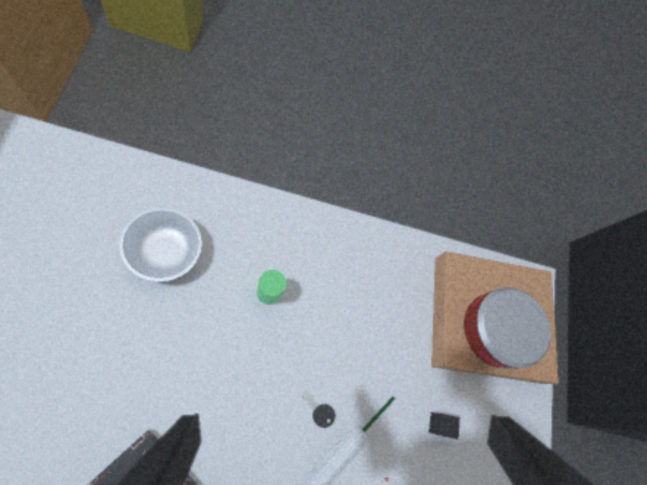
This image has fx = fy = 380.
Looking at the spot at pixel 264,18 and the bowl at 160,245, the one further back is the spot at pixel 264,18.
The bowl at 160,245 and the can at 506,328 sit about 37.6 cm from each other.
From the key at 320,412 to the screwdriver at 341,454 it is 4.5 cm.
The depth of the cylinder at 270,286 is 37.2 cm.
The vector from the block at 445,425 to the spot at pixel 264,18 has a length of 190.1 cm.
The block at 445,425 has a depth from the camera of 38.3 cm.
Going straight from the spot at pixel 235,62 to the cylinder at 270,286 covers 157.8 cm.
The distance from the spot at pixel 27,164 to the spot at pixel 125,255 is 16.0 cm.
